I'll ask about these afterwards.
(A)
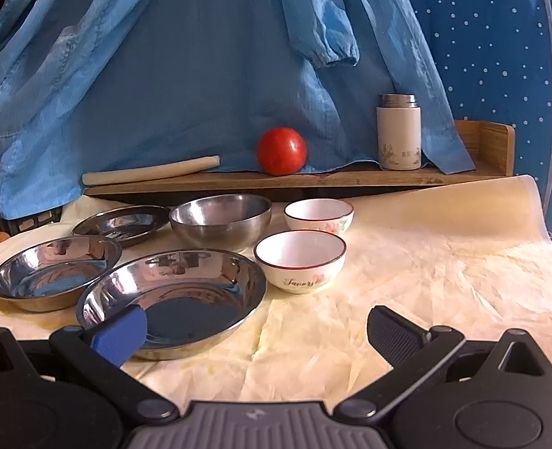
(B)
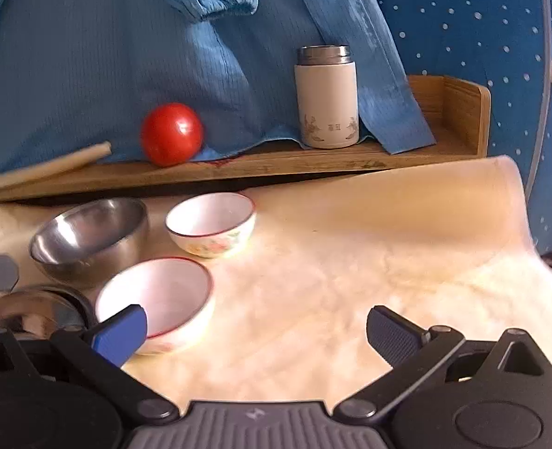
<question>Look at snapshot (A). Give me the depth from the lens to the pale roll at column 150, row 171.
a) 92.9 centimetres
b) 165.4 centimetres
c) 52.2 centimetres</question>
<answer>c</answer>
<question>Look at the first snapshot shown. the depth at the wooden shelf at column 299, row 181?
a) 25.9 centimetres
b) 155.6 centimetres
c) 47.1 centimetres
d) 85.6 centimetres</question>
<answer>c</answer>
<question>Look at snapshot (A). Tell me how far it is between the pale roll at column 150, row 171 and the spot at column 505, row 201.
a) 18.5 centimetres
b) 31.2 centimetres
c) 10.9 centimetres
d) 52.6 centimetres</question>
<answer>d</answer>
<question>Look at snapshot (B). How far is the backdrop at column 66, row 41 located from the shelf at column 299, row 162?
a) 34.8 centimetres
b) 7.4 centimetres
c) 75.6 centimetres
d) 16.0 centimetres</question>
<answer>a</answer>
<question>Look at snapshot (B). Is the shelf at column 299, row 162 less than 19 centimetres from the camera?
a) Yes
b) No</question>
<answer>b</answer>
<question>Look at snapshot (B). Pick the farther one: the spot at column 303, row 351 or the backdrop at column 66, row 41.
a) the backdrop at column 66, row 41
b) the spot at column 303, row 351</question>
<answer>a</answer>
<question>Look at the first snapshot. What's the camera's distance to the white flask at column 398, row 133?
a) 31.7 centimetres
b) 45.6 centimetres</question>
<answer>b</answer>
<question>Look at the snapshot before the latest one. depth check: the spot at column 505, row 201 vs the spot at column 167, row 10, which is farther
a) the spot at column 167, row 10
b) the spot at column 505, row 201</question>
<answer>a</answer>
